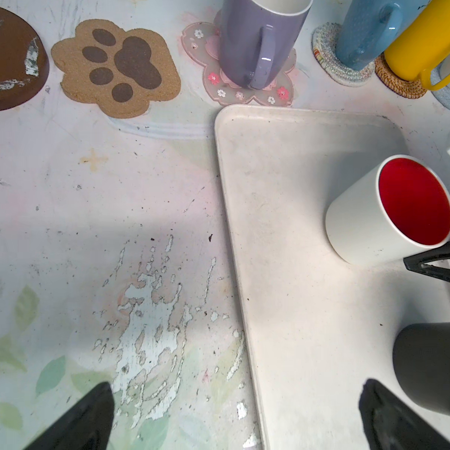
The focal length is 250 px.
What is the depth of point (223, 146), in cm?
28.0
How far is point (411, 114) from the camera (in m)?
0.39
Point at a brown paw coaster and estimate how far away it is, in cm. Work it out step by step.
Position in the image: (116, 64)
Edges: (62, 87), (167, 46)
Apparent size = √((167 - 62)² + (87 - 46)²) = 113 px
Physical size ≈ 12.3 cm
Depth = focal length × physical size / apparent size = 250 × 12.3 / 113 = 27.2 cm
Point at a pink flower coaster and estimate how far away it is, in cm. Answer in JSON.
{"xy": [201, 35], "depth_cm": 31.4}
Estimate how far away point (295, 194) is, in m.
0.29
